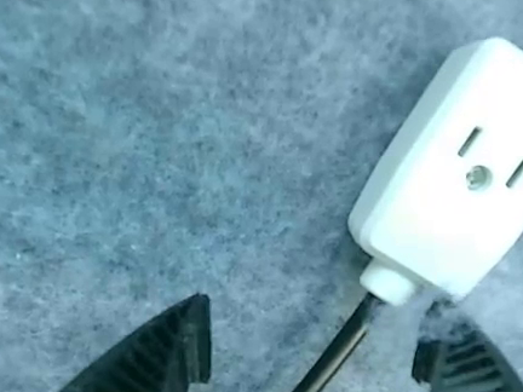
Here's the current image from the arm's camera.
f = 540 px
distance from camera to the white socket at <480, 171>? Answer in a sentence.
The distance from the camera to the white socket at <480, 171> is 11.0 cm.

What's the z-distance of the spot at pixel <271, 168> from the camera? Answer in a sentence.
The camera sees the spot at pixel <271, 168> at a depth of 12.6 cm.

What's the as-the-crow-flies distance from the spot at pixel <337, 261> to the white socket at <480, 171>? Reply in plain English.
Straight-line distance, the spot at pixel <337, 261> to the white socket at <480, 171>: 3.9 cm.

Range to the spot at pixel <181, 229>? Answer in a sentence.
The z-distance from the camera to the spot at pixel <181, 229> is 12.7 cm.

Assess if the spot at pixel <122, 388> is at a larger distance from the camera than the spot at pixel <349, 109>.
no

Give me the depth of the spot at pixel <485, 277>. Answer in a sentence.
Looking through the camera, the spot at pixel <485, 277> is about 13.3 cm away.

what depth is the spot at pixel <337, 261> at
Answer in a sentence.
From the viewpoint of this photo, the spot at pixel <337, 261> is 13.0 cm away.

